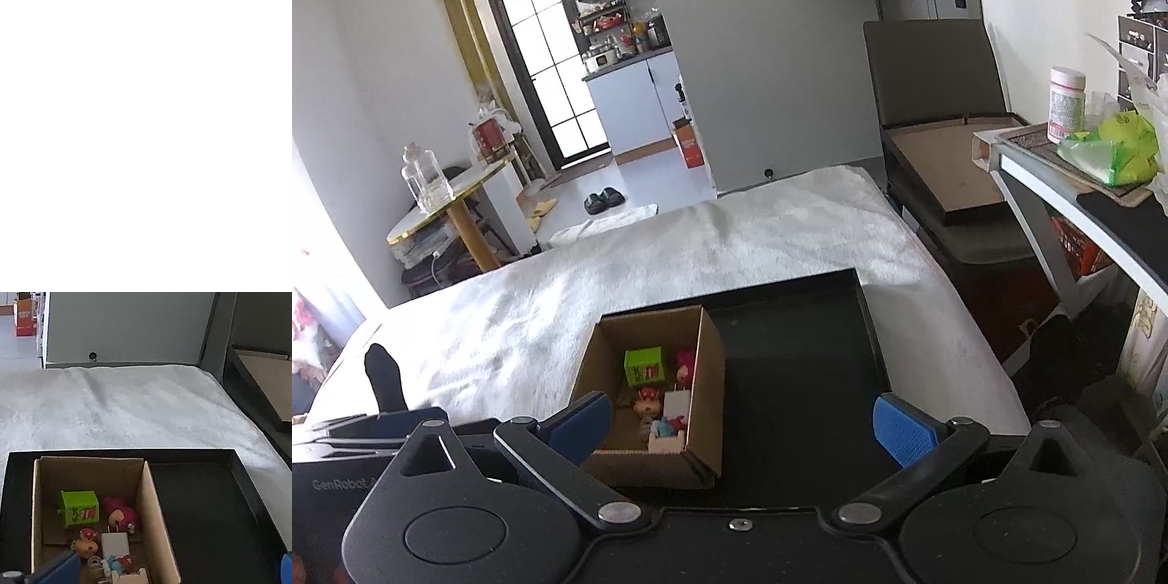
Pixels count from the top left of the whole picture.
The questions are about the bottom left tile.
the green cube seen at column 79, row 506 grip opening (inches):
2.1
